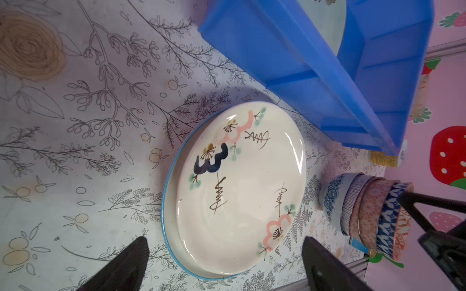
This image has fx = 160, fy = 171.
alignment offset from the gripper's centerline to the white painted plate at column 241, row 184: 2cm right, then 4cm down
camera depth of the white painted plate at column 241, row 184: 21cm
